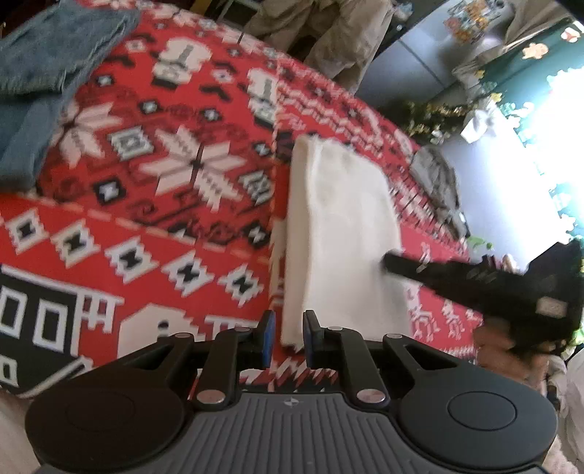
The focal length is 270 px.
- Can you tell how far the surface at [145, 356] is from the camera?
- 72 mm
- Range to the surface at [222, 235]?
- 215 mm
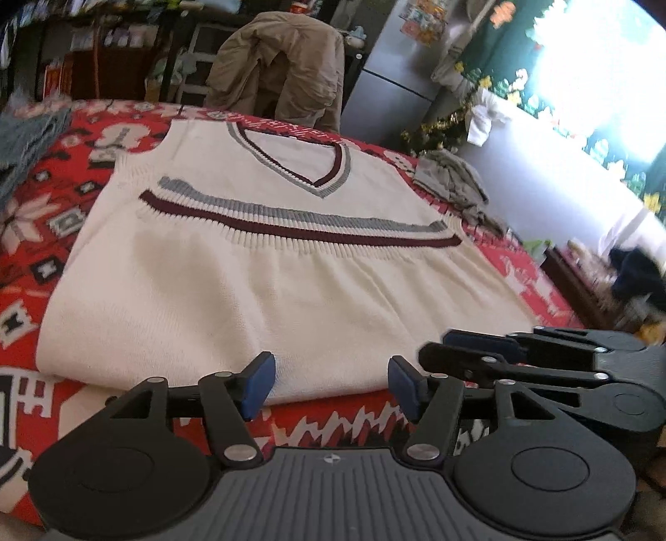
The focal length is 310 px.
- Can you tell how far the surface at [406, 369] is from the camera?
- 122 mm
- Range to the surface at [282, 100]?
- 992 mm
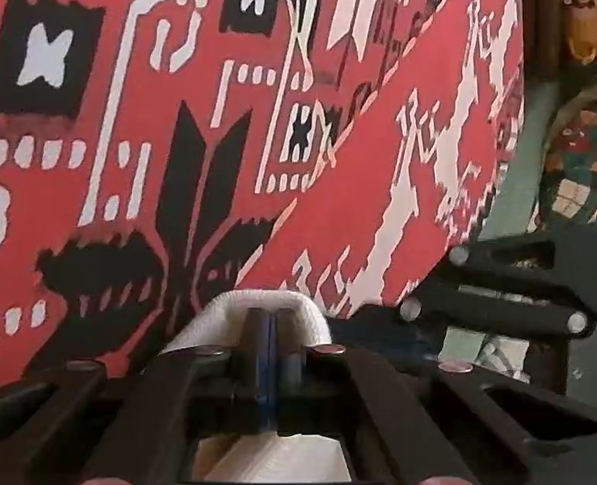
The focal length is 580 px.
- Can you tell how far the surface at [359, 286] is from the camera?
- 292 mm
- Range to the surface at [216, 290]?
- 190 mm
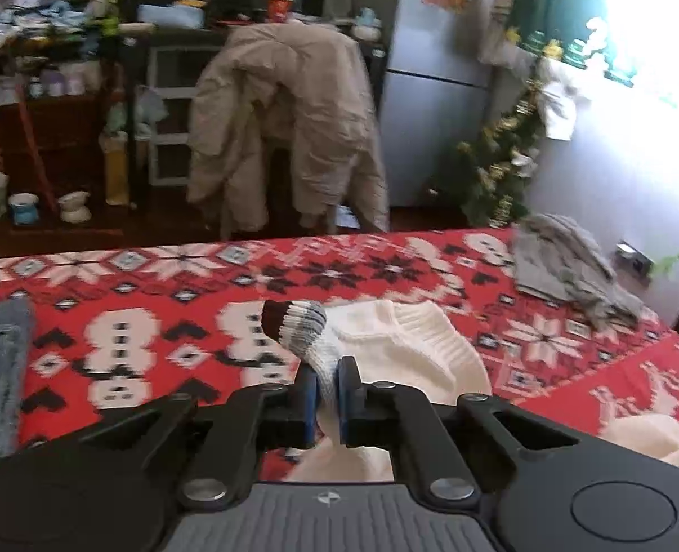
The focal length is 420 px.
- Can you tell how far the surface at [238, 345] is from the camera?
- 365 mm
- Range to the surface at [527, 280]?
- 518 mm
